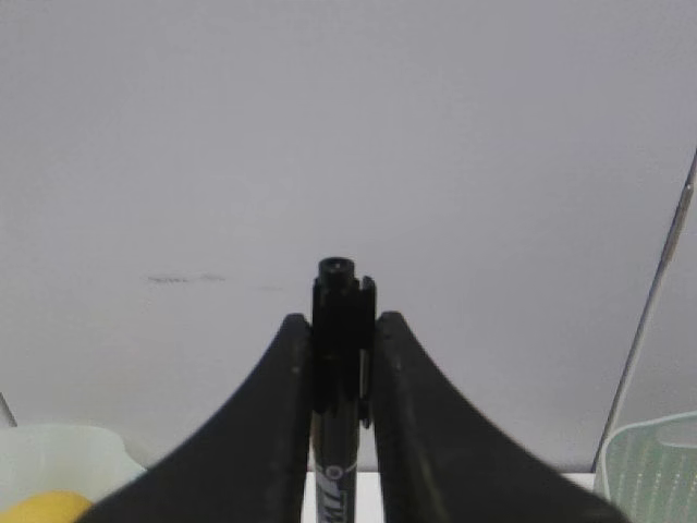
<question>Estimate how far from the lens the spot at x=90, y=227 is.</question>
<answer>Roughly 289 mm.</answer>
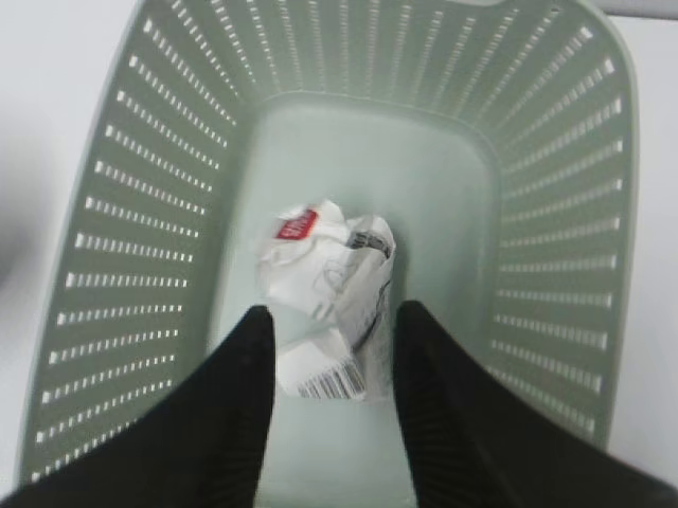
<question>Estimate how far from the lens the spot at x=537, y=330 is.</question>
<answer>Roughly 187 mm.</answer>
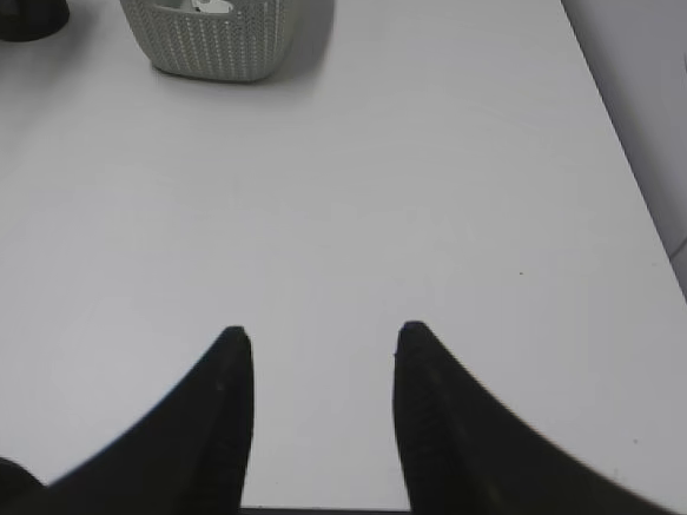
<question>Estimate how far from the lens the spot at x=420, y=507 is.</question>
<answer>Roughly 103 mm.</answer>
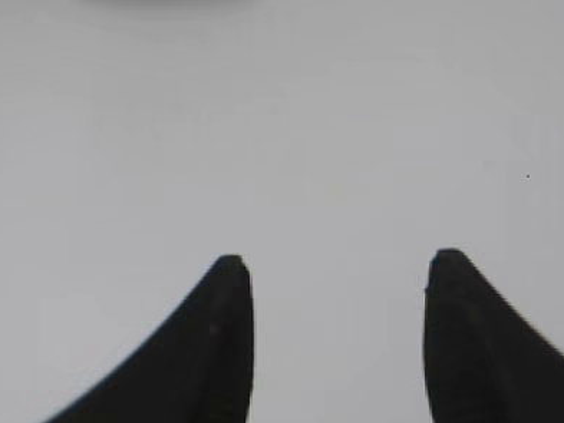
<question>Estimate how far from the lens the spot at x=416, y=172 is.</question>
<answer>Roughly 415 mm.</answer>
